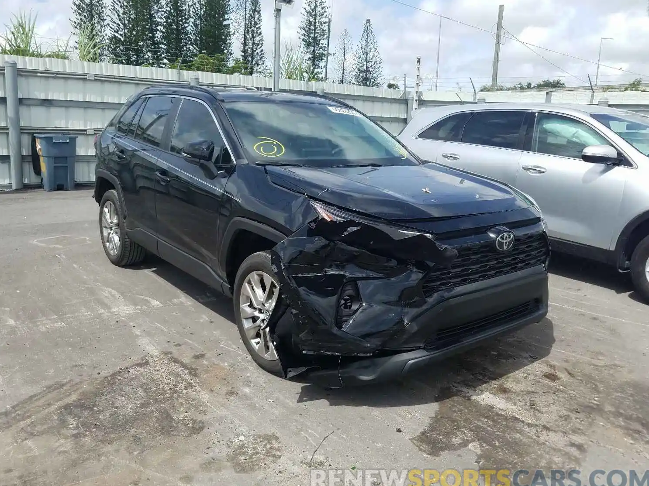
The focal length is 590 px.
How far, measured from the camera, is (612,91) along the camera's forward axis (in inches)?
1065

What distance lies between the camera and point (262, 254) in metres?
3.75

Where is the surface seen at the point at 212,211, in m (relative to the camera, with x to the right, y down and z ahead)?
(-0.82, -0.23, 4.28)

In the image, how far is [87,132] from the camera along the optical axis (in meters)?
12.1

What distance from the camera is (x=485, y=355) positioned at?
424 centimetres

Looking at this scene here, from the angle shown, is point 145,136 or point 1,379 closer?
point 1,379

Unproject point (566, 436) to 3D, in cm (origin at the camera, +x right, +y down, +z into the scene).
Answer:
(132, 105, 322)

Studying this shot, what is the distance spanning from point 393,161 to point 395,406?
6.58ft

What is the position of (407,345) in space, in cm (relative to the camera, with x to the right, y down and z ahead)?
(46, 56, 324)

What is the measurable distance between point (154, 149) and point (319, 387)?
2.73 metres

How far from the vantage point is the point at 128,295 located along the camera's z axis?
543 centimetres

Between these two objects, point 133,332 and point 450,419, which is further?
point 133,332

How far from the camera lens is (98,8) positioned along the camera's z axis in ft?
116

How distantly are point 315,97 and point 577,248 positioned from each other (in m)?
3.00

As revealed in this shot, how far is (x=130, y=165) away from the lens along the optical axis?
5.56 meters

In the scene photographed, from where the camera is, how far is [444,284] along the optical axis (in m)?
3.34

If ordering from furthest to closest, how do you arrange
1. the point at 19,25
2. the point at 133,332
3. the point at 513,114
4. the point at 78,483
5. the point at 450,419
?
the point at 19,25, the point at 513,114, the point at 133,332, the point at 450,419, the point at 78,483

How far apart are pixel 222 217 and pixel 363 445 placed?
187 centimetres

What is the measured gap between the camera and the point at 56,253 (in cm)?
681

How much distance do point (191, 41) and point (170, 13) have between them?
2.19 metres

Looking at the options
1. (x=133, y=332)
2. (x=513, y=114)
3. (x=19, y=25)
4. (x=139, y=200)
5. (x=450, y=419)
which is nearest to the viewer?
(x=450, y=419)

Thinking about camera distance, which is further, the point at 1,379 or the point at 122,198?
the point at 122,198

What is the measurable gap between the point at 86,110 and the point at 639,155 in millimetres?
10367
